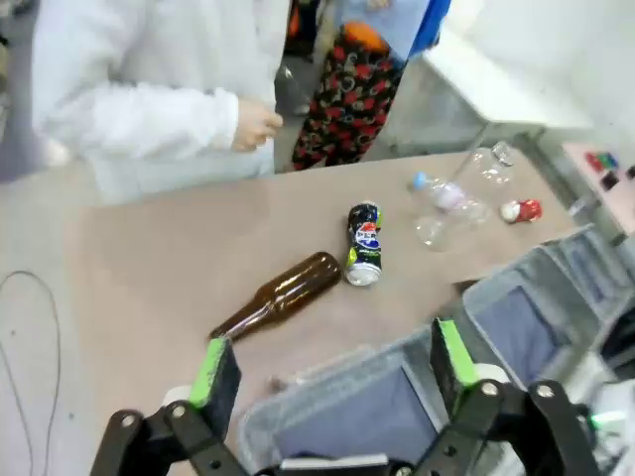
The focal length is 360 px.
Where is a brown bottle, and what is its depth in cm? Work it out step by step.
Location: (290, 292)
Opposite edges: (264, 286), (287, 318)
Span in the image = sqrt((287 - 264)^2 + (318 - 286)^2) = 39 px
True span: about 5.0 cm
Distance from the camera = focal length * true span / span in the image = 360 * 5.0 / 39 = 46.2 cm
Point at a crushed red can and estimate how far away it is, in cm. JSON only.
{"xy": [519, 210], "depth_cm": 73.6}
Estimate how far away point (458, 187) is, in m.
0.532
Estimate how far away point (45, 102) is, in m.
0.315
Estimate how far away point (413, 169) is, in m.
0.748
